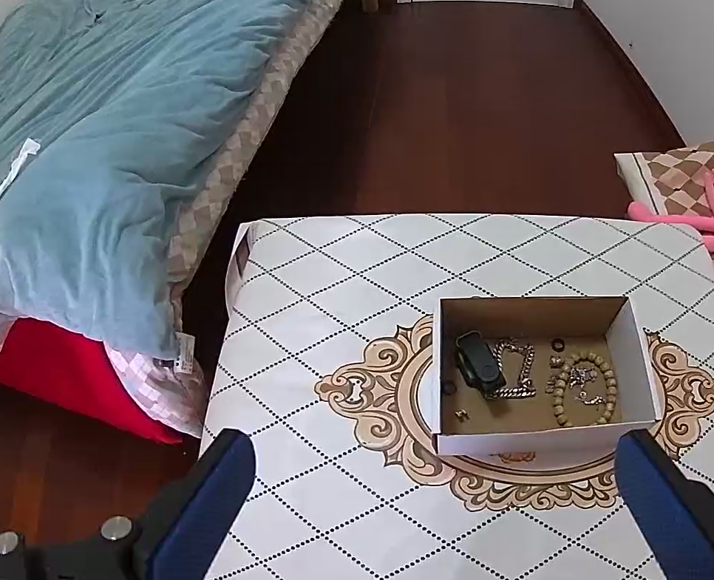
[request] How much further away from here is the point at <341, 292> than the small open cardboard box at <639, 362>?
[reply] 166 mm.
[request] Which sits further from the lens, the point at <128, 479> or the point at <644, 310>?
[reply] The point at <128, 479>.
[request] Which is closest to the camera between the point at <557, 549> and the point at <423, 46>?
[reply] The point at <557, 549>.
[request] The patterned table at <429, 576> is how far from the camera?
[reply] 315 mm.
